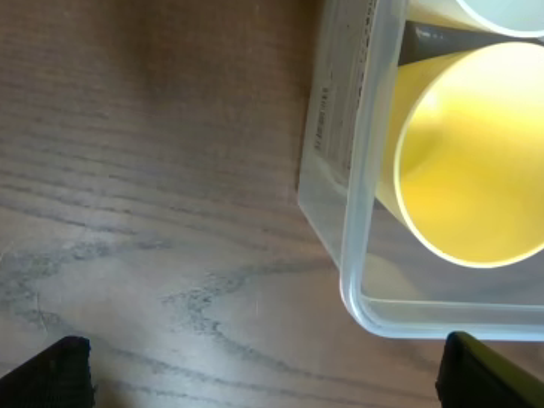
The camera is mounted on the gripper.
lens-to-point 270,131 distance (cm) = 23.3
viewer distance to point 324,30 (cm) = 22.5
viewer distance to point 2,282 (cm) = 22.4
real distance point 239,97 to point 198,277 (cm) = 9.2
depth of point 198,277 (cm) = 24.6
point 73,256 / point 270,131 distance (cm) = 11.1
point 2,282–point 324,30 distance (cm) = 19.2
